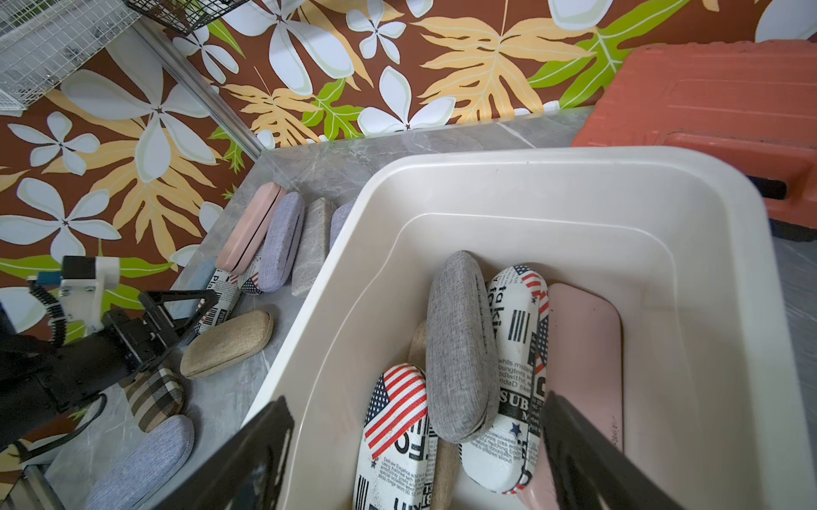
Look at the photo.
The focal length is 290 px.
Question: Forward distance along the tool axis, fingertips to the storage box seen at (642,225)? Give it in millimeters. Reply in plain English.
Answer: The storage box seen at (642,225) lies ahead of the gripper tips, along the gripper axis, by 112 mm.

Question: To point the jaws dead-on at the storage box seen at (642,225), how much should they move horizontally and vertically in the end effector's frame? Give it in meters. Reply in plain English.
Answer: Aligning the claw with the storage box seen at (642,225) in the end effector's frame takes 0.151 m to the right and 0.021 m up.

